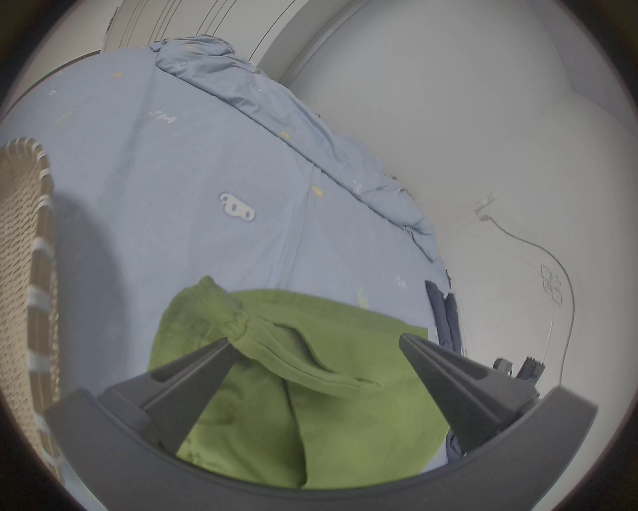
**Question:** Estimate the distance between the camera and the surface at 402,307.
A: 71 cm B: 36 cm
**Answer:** B

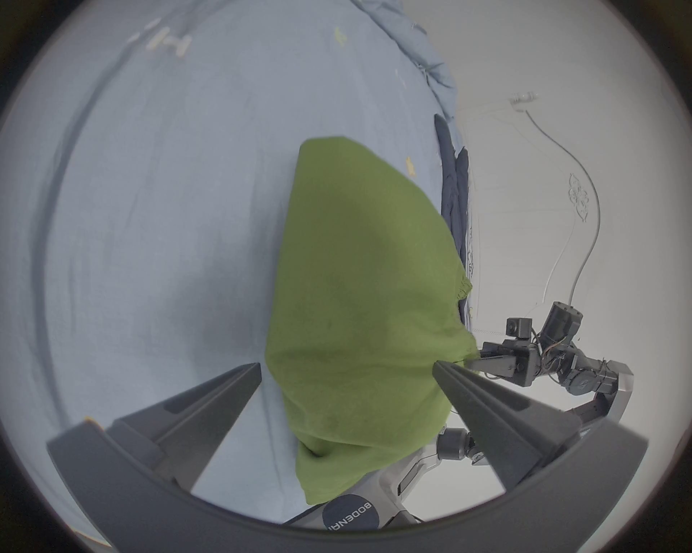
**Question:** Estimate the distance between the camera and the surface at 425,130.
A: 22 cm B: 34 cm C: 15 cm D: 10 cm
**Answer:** B

